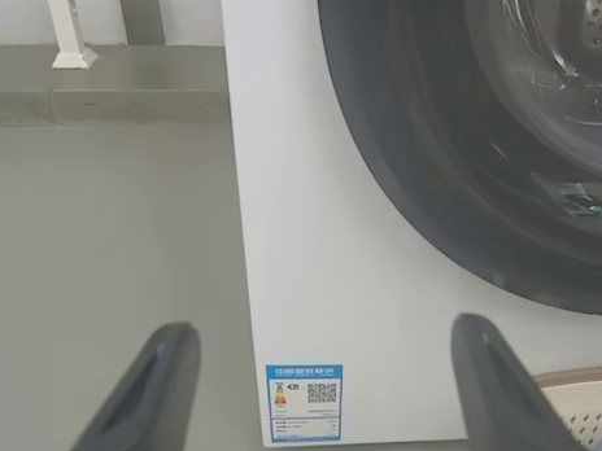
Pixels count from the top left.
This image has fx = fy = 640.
Tell me the width of the blue label sticker seen at (300, 384) in the real world. -> 61 millimetres.
